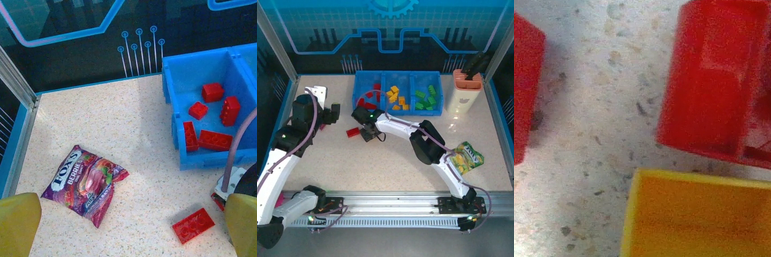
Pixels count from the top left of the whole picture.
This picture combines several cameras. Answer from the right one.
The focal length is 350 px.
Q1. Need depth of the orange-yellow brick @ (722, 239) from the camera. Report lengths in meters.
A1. 0.076 meters

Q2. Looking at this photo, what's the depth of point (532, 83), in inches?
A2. 3.4 inches

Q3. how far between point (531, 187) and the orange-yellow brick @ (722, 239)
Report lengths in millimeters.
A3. 50 millimeters

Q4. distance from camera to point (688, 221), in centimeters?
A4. 8.2 centimeters

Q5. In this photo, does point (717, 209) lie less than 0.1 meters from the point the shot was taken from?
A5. Yes

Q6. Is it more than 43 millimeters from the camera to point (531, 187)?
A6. Yes

